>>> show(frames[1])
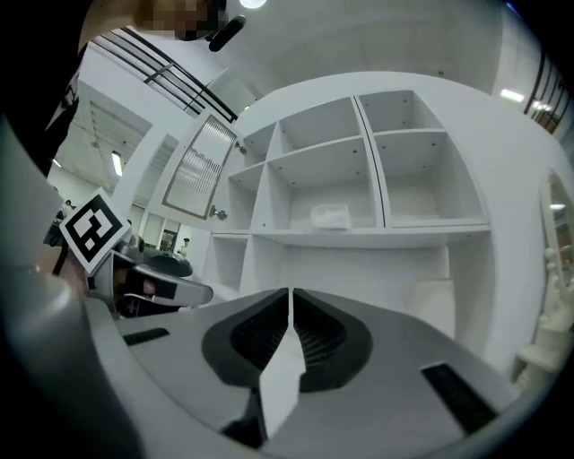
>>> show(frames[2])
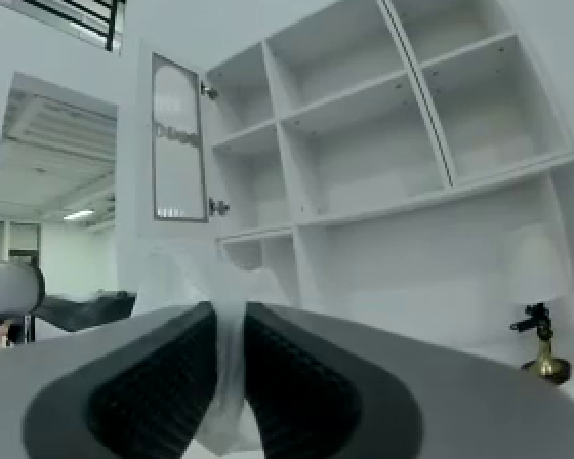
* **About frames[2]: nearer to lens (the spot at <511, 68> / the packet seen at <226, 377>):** The packet seen at <226, 377>
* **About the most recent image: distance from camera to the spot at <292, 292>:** 1.14m
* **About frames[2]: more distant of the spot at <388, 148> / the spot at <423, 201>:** The spot at <388, 148>
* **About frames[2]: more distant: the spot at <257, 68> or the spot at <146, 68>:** The spot at <257, 68>
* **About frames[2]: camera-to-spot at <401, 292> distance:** 0.98m
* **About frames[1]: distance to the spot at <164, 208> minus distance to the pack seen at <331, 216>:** 0.10m
